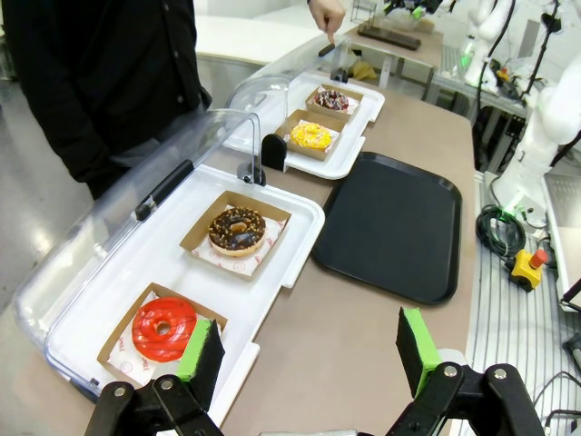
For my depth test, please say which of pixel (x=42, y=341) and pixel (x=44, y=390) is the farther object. pixel (x=44, y=390)
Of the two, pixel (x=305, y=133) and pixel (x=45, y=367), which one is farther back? pixel (x=305, y=133)
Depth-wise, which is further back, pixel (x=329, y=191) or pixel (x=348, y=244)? pixel (x=329, y=191)
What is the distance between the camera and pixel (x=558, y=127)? 55.1 centimetres
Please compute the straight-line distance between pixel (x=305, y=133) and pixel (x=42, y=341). 63.1 centimetres
